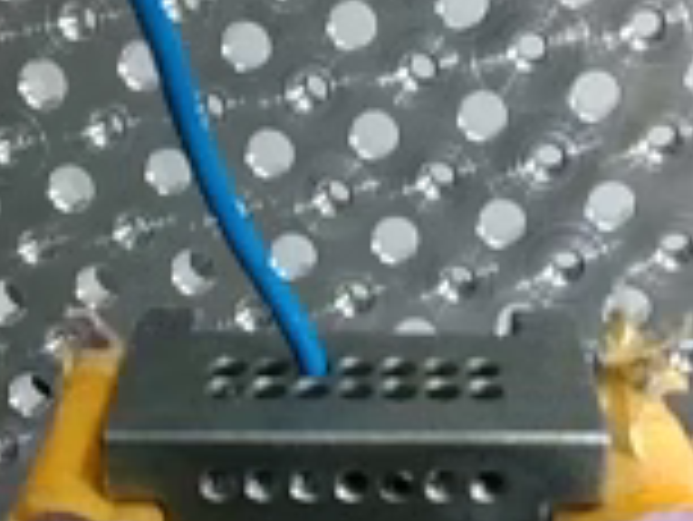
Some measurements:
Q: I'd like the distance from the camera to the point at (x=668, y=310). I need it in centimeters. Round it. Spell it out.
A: Twenty-five centimetres
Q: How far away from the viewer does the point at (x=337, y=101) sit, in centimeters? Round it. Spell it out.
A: Twenty-five centimetres
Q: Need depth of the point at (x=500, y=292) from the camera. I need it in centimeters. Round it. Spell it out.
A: Twenty-five centimetres
